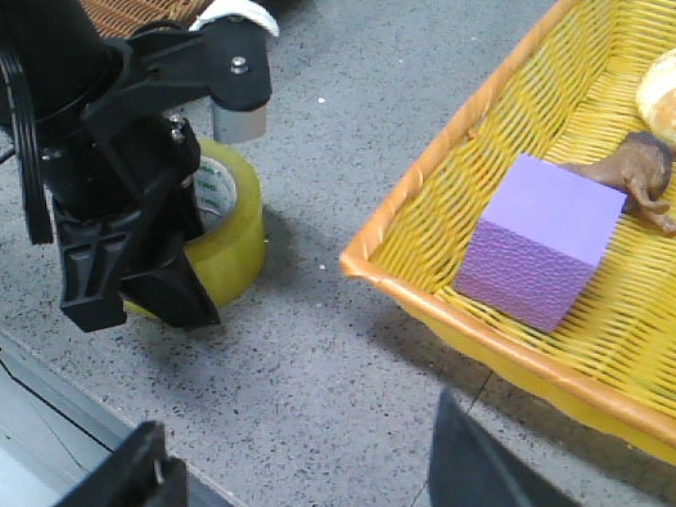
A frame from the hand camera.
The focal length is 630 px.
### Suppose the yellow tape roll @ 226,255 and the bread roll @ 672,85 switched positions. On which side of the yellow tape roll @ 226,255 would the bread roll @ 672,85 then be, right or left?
left

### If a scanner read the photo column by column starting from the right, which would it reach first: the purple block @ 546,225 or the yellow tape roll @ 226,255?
the purple block

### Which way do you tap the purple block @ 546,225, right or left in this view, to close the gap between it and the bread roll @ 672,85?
right

